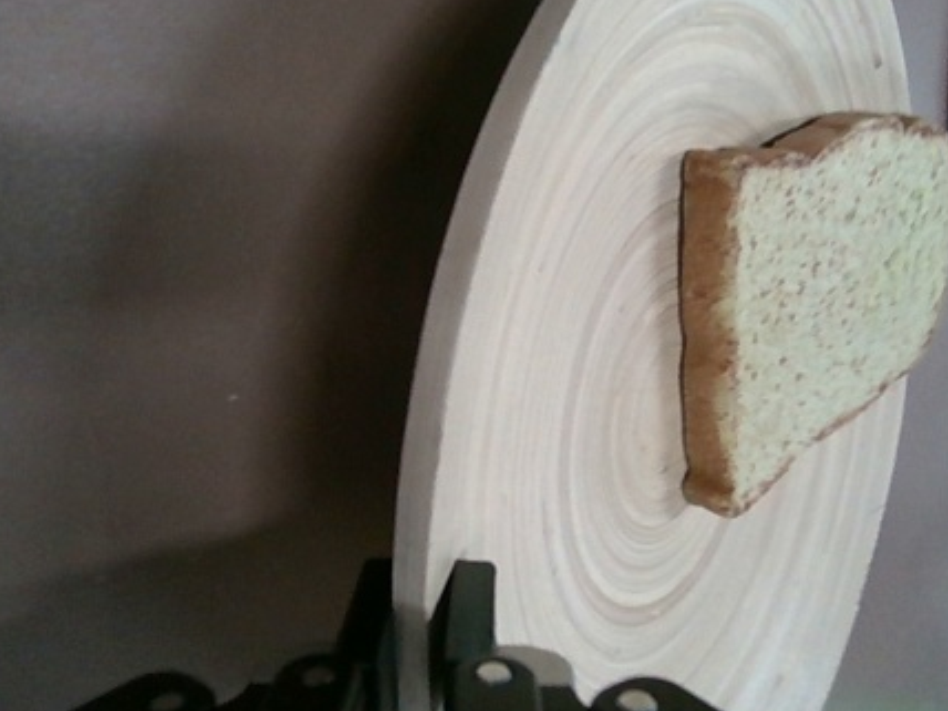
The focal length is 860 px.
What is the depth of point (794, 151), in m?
0.253
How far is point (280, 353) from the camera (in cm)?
17.5
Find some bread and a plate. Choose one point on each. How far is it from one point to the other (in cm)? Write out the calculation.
Bread: at (827, 289), depth ≈ 27.6 cm
Plate: at (605, 335), depth ≈ 22.8 cm
Offset in the image plane ≈ 8.0 cm
Depth offset = 27.6 - 22.8 = 4.8 cm
Straight-line distance = sqrt(offset in the image plane^2 + depth offset^2) = sqrt(8.0^2 + 4.8^2) = 9.3 cm
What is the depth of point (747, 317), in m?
0.247
